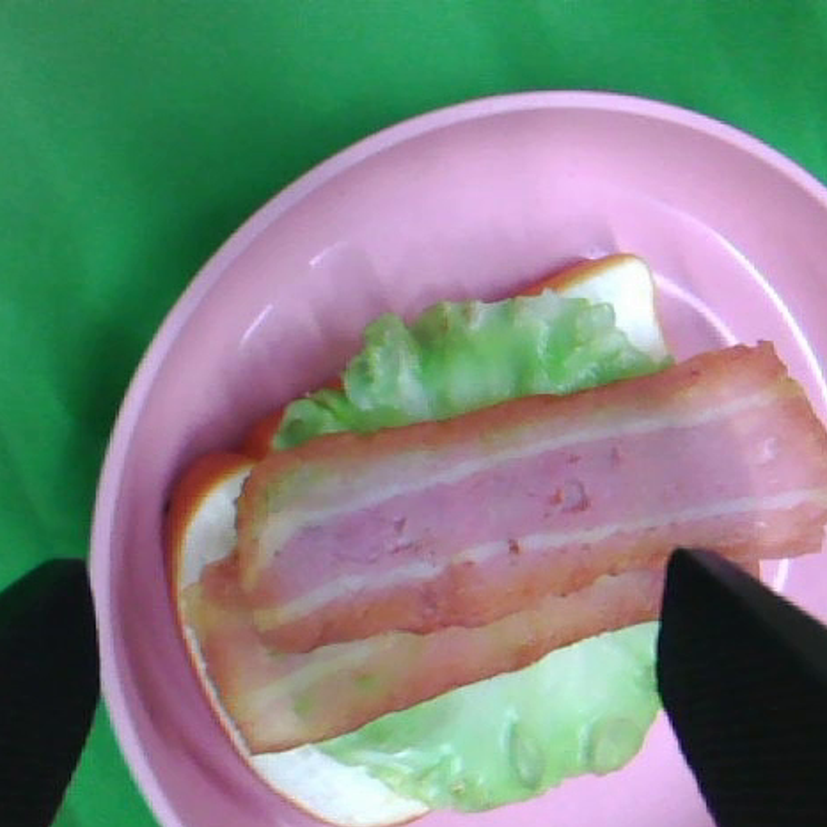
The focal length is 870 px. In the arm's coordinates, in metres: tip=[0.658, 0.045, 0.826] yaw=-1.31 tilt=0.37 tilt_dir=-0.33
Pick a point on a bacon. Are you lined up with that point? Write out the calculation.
Bacon: at (421, 527)
Going straight down, the gripper lands at: (308, 523)
Error right in the image: about 0.024 m
Error up in the image: about -0.001 m
Image right, in the arm's axes = (cos(yaw), sin(yaw)) = (cos(-1.31), sin(-1.31)) = (0.258, -0.966)
Image up, in the arm's axes = (-sin(yaw), cos(yaw)) = (0.966, 0.258)
Move = error right * image right + error up * image up = 0.024 * (0.258, -0.966) + (-0.001) * (0.966, 0.258) = (0.005, -0.023) m
Goal = tip + move = (0.658, 0.045) + (0.005, -0.023) = (0.663, 0.022) m
Distance to move = sqrt(0.005^2 + (-0.023)^2) = 0.024 m
Lined up (within 0.02 m)? 0.024 >= 0.02, so no
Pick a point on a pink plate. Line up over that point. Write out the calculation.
Pink plate: at (469, 199)
Going straight down, the gripper lands at: (308, 523)
Error right in the image: about 0.041 m
Error up in the image: about 0.071 m
Image right, in the arm's axes = (cos(yaw), sin(yaw)) = (cos(-1.31), sin(-1.31)) = (0.258, -0.966)
Image up, in the arm's axes = (-sin(yaw), cos(yaw)) = (0.966, 0.258)
Move = error right * image right + error up * image up = 0.041 * (0.258, -0.966) + 0.071 * (0.966, 0.258) = (0.079, -0.021) m
Goal = tip + move = (0.658, 0.045) + (0.079, -0.021) = (0.737, 0.024) m
Distance to move = sqrt(0.079^2 + (-0.021)^2) = 0.082 m
Lined up already (within 0.02 m)? 0.082 >= 0.02, so no
